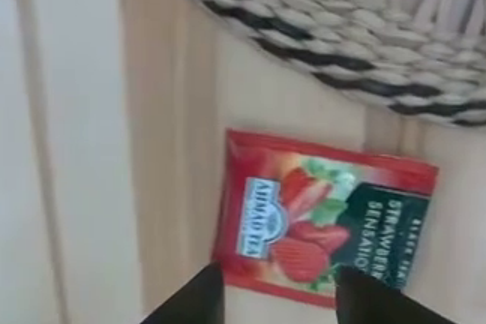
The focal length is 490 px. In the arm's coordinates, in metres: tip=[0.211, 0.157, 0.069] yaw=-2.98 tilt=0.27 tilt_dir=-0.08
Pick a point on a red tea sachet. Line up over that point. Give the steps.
Red tea sachet: pixel (324, 219)
Where the gripper would land: (317, 194)
Error right in the picture ≈ 0.003 m
Error up in the picture ≈ -0.010 m
Picture right, in the arm's axes = (cos(yaw), sin(yaw)) = (cos(-2.98), sin(-2.98)) = (-0.987, -0.161)
Picture up, in the arm's axes = (-sin(yaw), cos(yaw)) = (0.161, -0.987)
Move = error right × picture right + error up × picture up = 0.003 × (-0.987, -0.161) + (-0.010) × (0.161, -0.987) = (-0.005, 0.009) m
Target = tip + move = (0.211, 0.157) + (-0.005, 0.009) = (0.206, 0.166) m
Length of the move = √((-0.005)² + 0.009²) = 0.010 m
Lined up already (within 0.02 m)? 0.010 < 0.02, so yes
